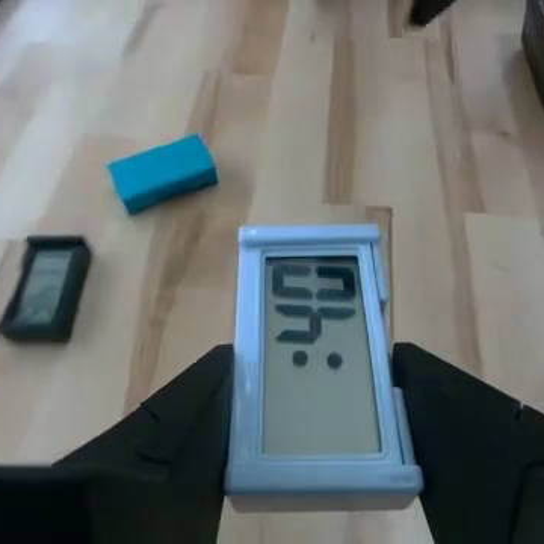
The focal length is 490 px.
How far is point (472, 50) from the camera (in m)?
0.388
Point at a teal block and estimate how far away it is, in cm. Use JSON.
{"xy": [163, 171], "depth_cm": 30.6}
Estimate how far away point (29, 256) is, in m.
0.277
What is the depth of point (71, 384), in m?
0.247
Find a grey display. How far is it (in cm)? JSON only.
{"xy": [313, 363], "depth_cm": 10.2}
